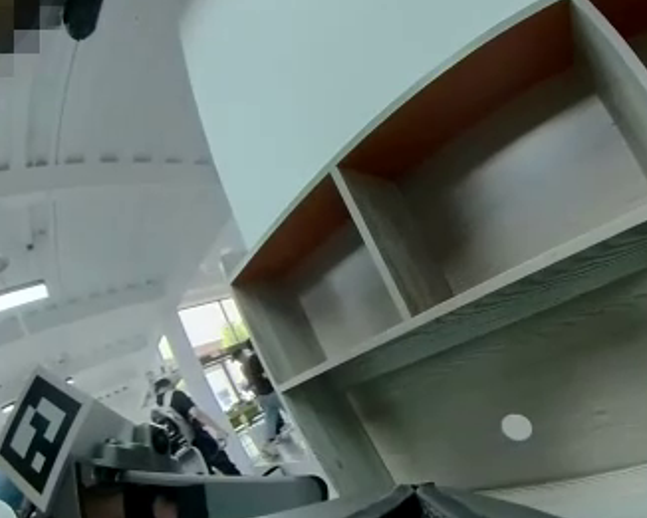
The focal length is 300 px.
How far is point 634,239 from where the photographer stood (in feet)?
0.744

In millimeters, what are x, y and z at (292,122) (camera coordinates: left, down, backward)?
(70, -278, -631)

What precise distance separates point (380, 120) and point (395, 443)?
1.801ft

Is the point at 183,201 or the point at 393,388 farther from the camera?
the point at 183,201

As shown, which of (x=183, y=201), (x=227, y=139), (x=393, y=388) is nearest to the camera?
(x=393, y=388)

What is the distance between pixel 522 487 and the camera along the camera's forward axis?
32.0cm

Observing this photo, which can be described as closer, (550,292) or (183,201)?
(550,292)

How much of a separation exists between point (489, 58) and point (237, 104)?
65.5cm

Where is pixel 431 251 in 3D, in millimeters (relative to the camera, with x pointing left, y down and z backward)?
(-158, -16, -431)

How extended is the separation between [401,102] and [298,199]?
0.187 m

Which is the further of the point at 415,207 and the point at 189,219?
the point at 189,219

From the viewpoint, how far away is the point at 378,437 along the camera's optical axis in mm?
533

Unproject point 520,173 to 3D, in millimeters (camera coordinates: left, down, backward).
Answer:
(-247, -126, -341)

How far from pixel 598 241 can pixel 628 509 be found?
1.122ft

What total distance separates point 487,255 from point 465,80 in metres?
0.223

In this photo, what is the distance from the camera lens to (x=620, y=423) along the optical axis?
0.228 metres

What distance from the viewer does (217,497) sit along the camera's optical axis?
120 millimetres

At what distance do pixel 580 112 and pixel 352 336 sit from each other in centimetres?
50.8

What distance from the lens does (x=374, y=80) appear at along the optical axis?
49.6 centimetres

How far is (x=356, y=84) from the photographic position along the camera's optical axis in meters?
0.521

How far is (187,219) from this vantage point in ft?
10.218

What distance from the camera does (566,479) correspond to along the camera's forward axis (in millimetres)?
272

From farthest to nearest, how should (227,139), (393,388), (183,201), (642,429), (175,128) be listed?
(183,201) > (175,128) > (227,139) > (393,388) > (642,429)
